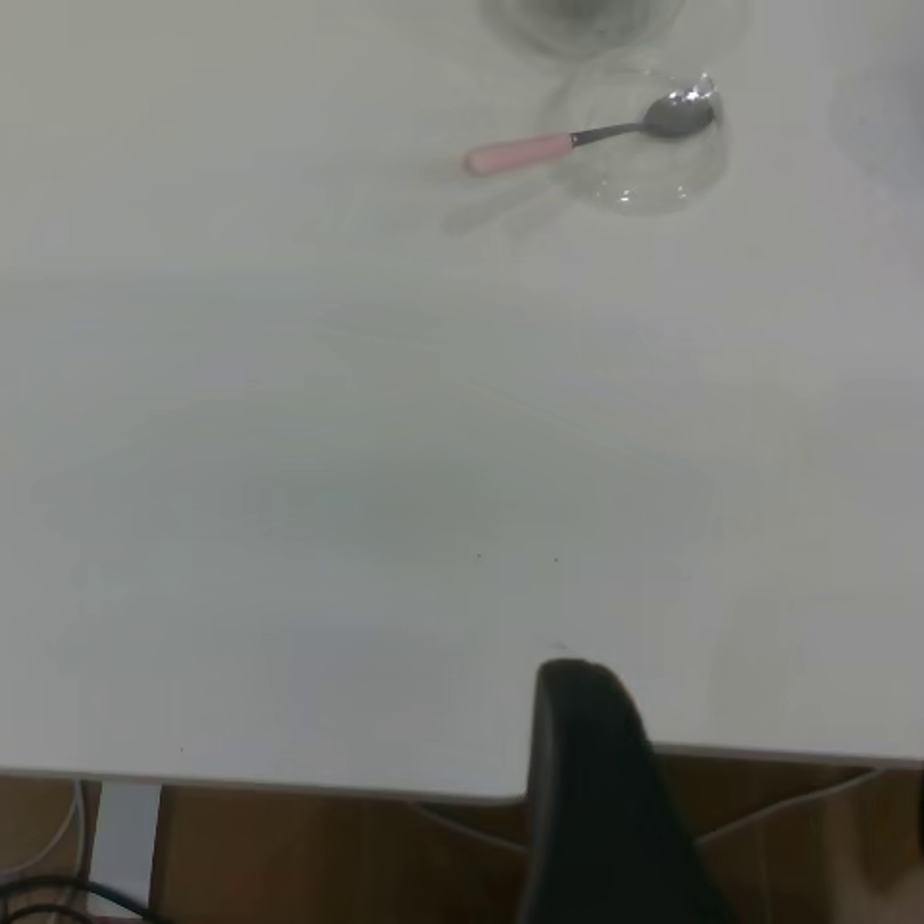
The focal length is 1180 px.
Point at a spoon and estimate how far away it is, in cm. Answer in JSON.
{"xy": [682, 114], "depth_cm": 57.7}
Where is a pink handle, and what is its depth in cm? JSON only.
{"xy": [484, 162], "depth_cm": 56.8}
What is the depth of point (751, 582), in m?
0.481
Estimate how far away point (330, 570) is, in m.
0.482
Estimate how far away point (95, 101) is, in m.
0.581
